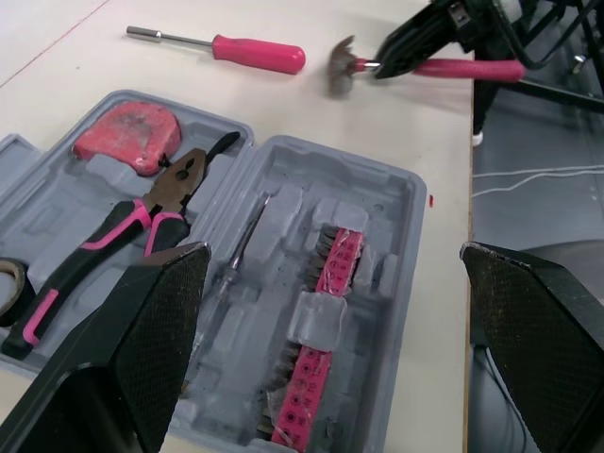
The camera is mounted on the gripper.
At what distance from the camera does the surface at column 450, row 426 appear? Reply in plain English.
I'd say 19.7 cm.

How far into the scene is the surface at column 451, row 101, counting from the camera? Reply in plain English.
Close to 35.7 cm.

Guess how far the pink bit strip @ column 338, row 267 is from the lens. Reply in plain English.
About 22.1 cm from the camera.

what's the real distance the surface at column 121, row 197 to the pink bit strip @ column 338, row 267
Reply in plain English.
About 14.8 cm.

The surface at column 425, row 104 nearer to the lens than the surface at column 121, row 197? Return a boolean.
False

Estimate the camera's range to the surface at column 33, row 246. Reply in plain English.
About 22.0 cm.

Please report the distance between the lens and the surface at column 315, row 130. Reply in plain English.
I'd say 31.2 cm.

